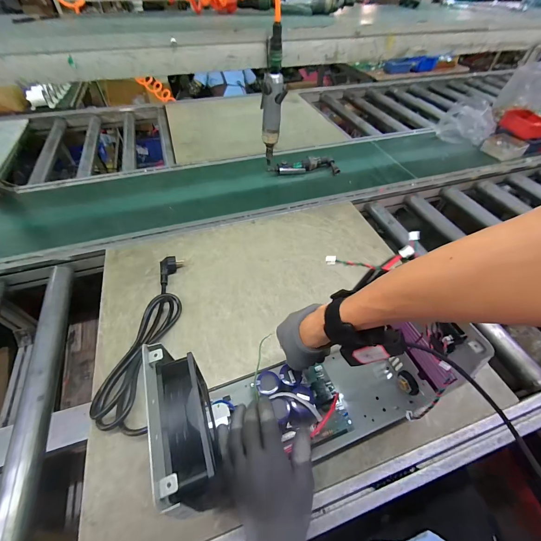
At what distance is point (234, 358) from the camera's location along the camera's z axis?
501 mm

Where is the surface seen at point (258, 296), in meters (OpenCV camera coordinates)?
(-0.026, 0.058, 0.586)

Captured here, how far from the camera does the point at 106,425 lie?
41.3 cm

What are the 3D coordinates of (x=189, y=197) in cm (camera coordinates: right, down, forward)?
(-25.6, -23.0, 83.9)

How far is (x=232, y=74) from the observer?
224.6cm

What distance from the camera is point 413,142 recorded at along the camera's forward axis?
113.7 cm

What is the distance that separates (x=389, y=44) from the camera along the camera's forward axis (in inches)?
22.38

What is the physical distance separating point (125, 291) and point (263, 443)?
0.444 metres

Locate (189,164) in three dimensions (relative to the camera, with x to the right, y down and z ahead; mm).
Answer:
(-291, -380, 954)

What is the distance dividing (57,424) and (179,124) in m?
1.155

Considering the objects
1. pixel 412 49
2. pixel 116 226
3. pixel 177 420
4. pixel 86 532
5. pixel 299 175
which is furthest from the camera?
pixel 299 175

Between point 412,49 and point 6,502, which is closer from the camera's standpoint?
point 6,502

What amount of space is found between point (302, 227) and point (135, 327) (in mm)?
473

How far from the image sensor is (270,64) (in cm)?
51.4

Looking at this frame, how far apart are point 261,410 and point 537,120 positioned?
152.5 cm

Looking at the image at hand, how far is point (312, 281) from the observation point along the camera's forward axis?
620mm

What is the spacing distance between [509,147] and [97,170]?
1.921m

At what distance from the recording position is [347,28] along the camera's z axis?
524 mm

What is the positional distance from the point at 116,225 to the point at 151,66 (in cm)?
46.1

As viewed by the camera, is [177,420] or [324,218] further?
[324,218]

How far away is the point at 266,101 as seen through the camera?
1.868 feet

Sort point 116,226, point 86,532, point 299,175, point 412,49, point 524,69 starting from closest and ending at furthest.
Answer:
point 86,532
point 412,49
point 116,226
point 299,175
point 524,69

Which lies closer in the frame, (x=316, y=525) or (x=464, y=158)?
(x=316, y=525)
